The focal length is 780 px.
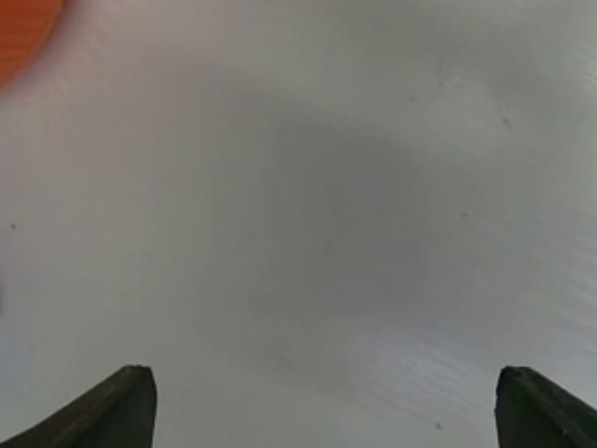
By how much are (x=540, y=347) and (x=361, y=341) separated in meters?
0.06

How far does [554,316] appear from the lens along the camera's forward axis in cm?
24.9

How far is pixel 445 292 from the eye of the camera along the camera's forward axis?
259 millimetres

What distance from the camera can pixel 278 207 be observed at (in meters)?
0.27

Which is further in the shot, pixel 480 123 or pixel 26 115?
pixel 26 115

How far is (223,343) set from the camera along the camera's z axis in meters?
0.29

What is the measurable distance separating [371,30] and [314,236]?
71mm

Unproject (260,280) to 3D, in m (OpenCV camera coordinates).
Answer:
(-0.013, 0.020, 0.279)

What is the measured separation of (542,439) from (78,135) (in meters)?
0.22

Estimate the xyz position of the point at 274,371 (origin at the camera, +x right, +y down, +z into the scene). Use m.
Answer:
(-0.008, 0.054, 0.284)

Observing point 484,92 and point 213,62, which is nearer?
point 484,92

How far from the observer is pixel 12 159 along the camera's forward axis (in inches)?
11.82

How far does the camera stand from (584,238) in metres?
0.24

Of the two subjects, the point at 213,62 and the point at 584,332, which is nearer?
the point at 584,332

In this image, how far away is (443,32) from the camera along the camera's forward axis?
24.3 centimetres

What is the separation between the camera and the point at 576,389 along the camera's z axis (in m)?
0.25

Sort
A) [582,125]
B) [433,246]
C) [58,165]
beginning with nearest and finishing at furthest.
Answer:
[582,125]
[433,246]
[58,165]

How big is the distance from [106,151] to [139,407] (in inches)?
6.46

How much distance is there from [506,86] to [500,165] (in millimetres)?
25

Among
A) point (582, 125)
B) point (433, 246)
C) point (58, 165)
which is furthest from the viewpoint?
point (58, 165)

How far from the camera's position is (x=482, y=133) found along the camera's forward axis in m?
0.25

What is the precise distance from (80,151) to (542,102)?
0.16 meters

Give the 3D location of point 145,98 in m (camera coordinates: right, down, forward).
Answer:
(-0.053, -0.044, 0.278)
